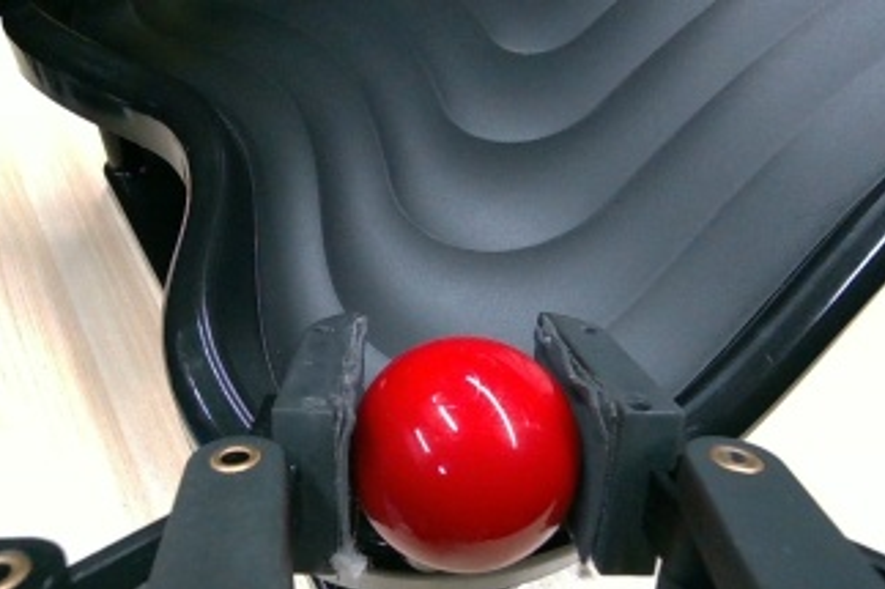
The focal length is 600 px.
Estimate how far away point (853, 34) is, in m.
0.144
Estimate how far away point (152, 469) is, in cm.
21.8
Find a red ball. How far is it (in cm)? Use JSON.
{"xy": [467, 434], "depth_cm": 7.8}
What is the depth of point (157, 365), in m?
0.244
